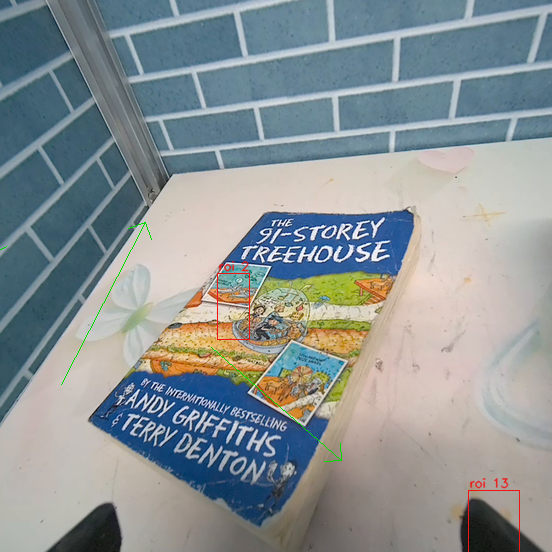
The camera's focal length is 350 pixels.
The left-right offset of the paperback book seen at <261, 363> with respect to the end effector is 1.6 centimetres left.
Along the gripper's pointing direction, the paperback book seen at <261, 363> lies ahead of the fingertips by 9.6 centimetres.
